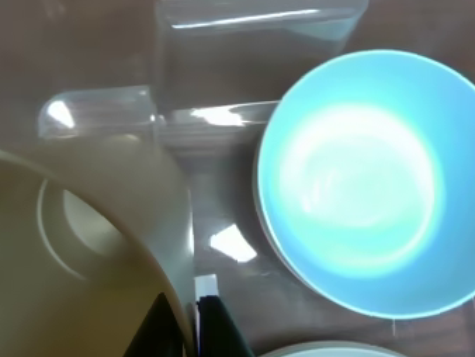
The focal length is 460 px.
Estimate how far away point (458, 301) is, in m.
0.193
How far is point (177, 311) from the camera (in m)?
0.080
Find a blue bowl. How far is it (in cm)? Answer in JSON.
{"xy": [389, 179], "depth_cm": 23.5}
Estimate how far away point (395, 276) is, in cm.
22.4
